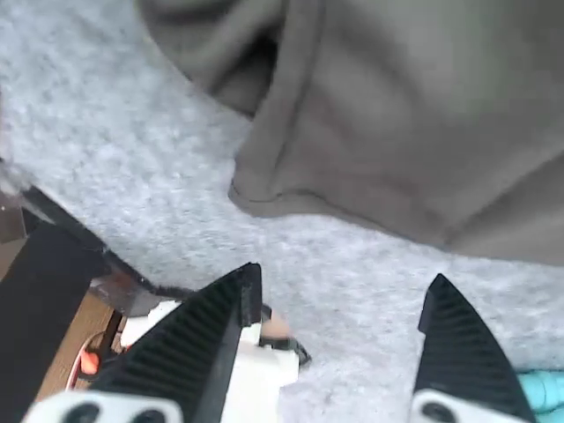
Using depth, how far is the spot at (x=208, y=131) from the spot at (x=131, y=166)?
3.7 centimeters
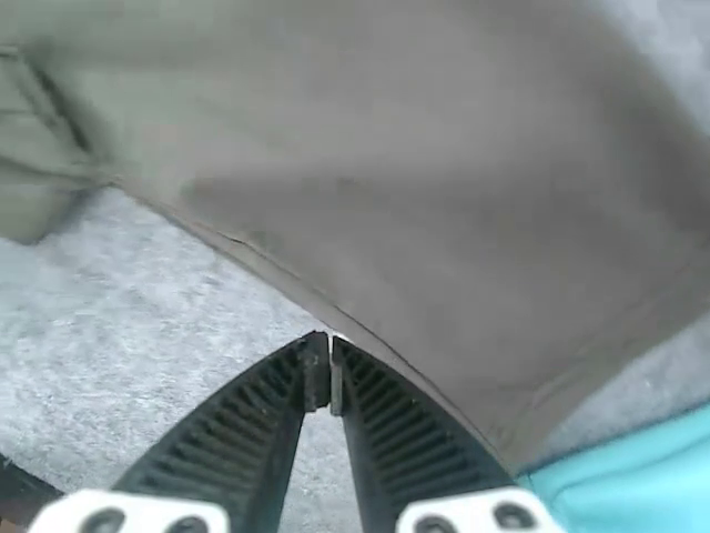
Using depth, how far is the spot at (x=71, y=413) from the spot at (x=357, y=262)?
16.1 centimeters
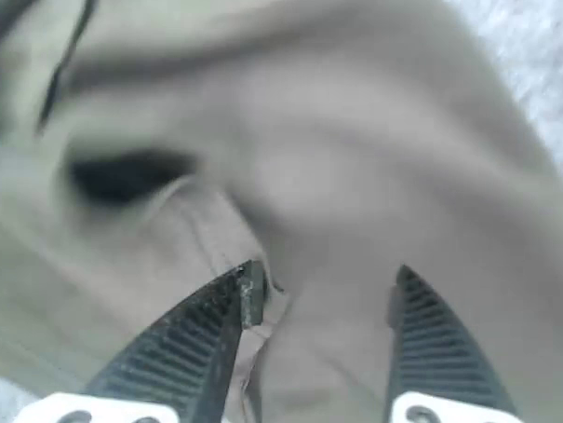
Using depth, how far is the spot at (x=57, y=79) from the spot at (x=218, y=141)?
5.5 centimeters
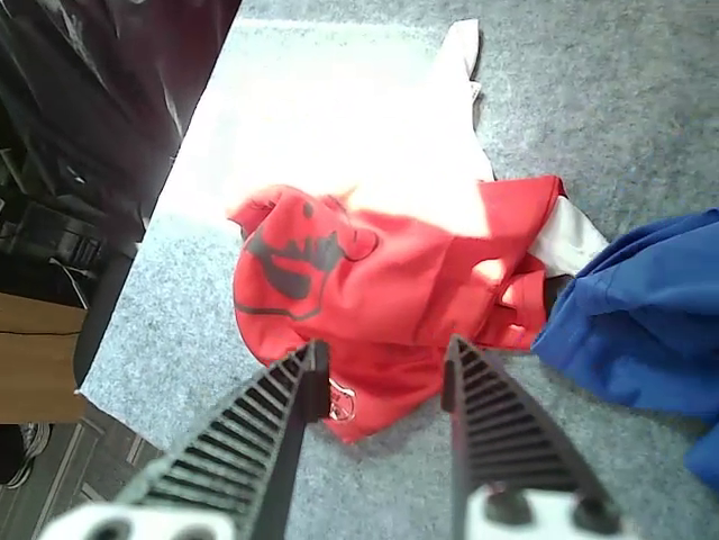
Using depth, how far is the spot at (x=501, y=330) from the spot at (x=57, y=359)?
131.8 centimeters
